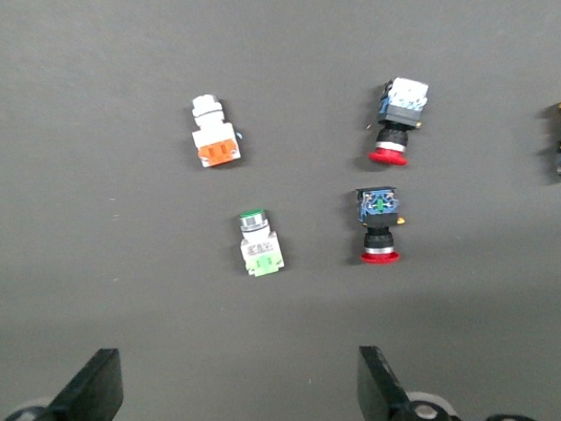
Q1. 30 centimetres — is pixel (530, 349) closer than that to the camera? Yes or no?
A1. no

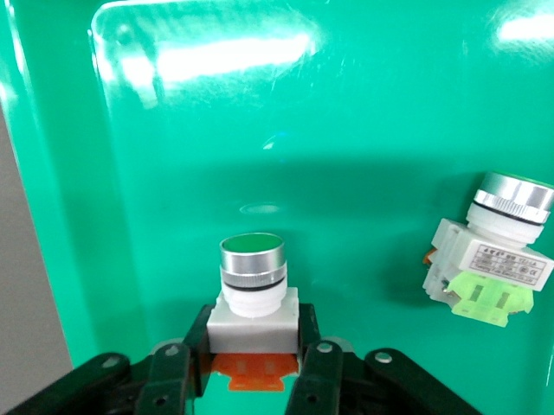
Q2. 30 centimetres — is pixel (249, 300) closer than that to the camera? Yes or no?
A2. yes

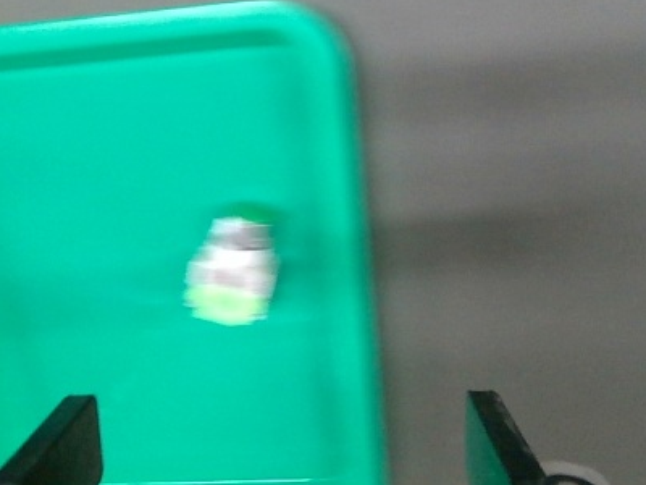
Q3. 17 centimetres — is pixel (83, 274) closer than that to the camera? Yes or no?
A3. no

